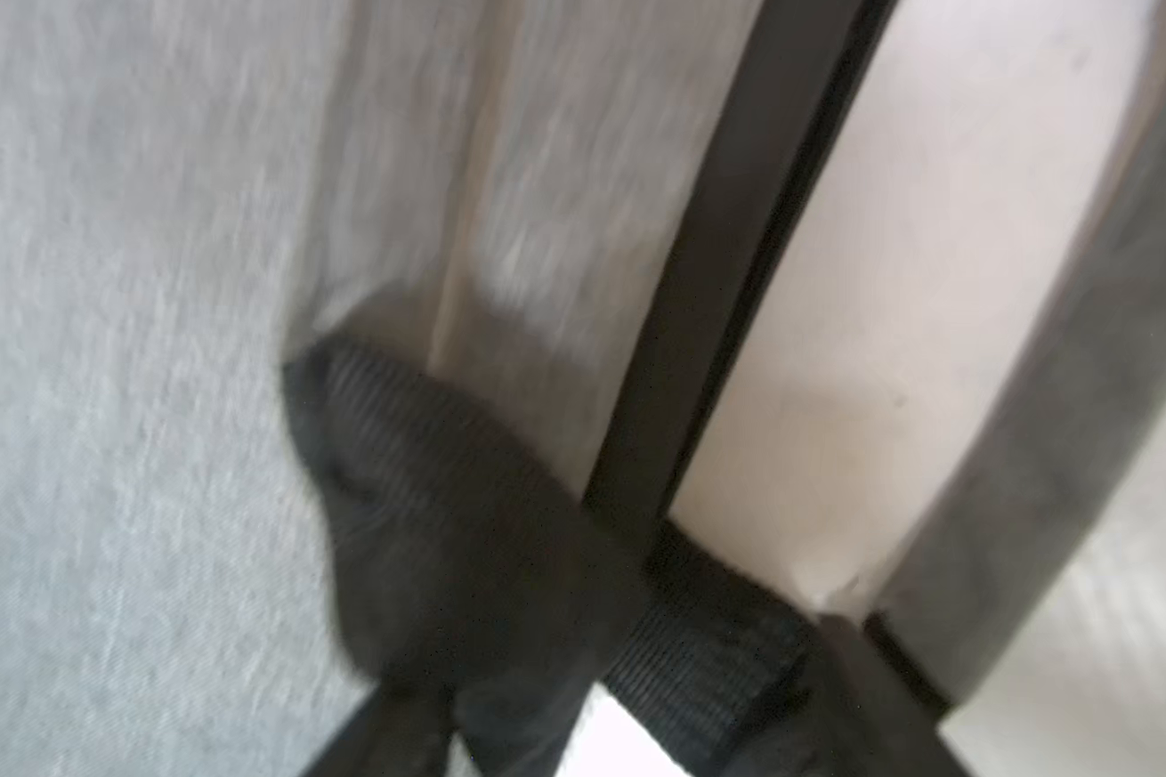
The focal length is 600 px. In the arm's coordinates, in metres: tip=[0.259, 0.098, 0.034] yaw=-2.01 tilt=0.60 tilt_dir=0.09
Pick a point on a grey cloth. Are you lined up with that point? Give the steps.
Grey cloth: at (190, 68)
Where the gripper would land if lowered straight down: (639, 623)
Error right in the image ≈ -0.066 m
Error up in the image ≈ 0.089 m
Image right, in the arm's axes = (cos(yaw), sin(yaw)) = (cos(-2.01), sin(-2.01)) = (-0.425, -0.905)
Image up, in the arm's axes = (-sin(yaw), cos(yaw)) = (0.905, -0.425)
Move = error right · image right + error up · image up = -0.066 · (-0.425, -0.905) + 0.089 · (0.905, -0.425) = (0.109, 0.022) m
Goal = tip + move = (0.259, 0.098) + (0.109, 0.022) = (0.368, 0.120) m
Length of the move = √(0.109² + 0.022²) = 0.111 m
Lined up (within 0.02 m)? 0.111 ≥ 0.02, so no
